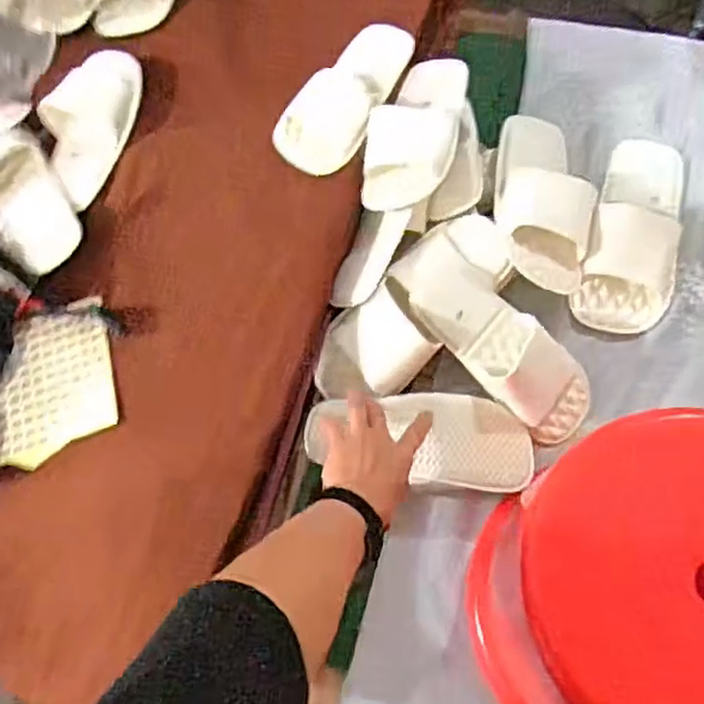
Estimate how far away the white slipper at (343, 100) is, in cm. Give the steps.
Edges: (389, 24), (303, 172)
True size parallel to the image plane ≈ 20.8 cm
Size in the image = √((389 - 303)² + (172 - 24)²) = 171 px
Focal length ≈ 670 px
Depth = focal length × true size / size in the image = 670 × 20.8 / 171 = 81.5 cm
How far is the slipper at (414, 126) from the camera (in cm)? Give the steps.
Edges: (426, 61), (398, 209)
True size parallel to the image plane ≈ 17.8 cm
Size in the image = √((426 - 398)² + (209 - 61)²) = 151 px
Depth = focal length × true size / size in the image = 670 × 17.8 / 151 = 79.0 cm
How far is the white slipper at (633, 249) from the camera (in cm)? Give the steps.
Edges: (664, 144), (609, 333)
True size parallel to the image plane ≈ 23.9 cm
Size in the image = √((664 - 609)² + (333 - 144)²) = 197 px
Depth = focal length × true size / size in the image = 670 × 23.9 / 197 = 81.3 cm
